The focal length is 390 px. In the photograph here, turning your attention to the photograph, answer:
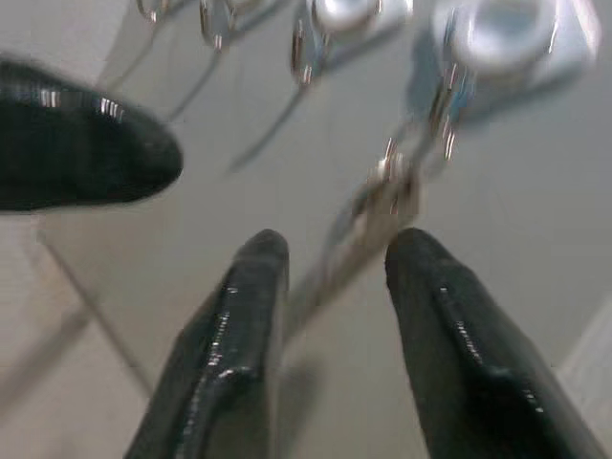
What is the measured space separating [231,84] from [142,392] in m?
0.171

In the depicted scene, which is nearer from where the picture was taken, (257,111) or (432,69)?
(432,69)

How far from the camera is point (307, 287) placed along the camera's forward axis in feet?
0.507

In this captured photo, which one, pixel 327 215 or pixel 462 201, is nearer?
pixel 462 201

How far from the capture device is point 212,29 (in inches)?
8.13

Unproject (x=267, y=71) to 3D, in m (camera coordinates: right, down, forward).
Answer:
(-0.018, -0.071, 0.180)

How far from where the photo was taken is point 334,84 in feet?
0.520

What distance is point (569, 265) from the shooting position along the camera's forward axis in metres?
0.109

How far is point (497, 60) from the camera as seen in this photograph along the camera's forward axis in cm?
12.2

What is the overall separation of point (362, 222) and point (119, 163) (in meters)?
0.090

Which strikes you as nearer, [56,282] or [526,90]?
[526,90]

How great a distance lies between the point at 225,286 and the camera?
0.230ft

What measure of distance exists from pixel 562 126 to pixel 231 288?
10.7 cm

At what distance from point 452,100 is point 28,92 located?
118mm

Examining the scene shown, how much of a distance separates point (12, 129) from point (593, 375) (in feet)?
0.478

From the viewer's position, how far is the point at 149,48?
24.0 cm

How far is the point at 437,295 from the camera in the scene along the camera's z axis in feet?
0.226

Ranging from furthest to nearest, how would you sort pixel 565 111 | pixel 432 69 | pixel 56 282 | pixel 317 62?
pixel 56 282 > pixel 317 62 > pixel 432 69 > pixel 565 111

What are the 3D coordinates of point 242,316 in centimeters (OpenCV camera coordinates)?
(-1.0, 1.5, 6.3)

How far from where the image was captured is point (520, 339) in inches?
2.43

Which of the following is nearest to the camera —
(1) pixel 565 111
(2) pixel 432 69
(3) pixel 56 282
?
(1) pixel 565 111

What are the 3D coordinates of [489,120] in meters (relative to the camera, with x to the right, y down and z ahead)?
(0.059, -0.034, 0.124)

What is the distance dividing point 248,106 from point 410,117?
8.2 cm
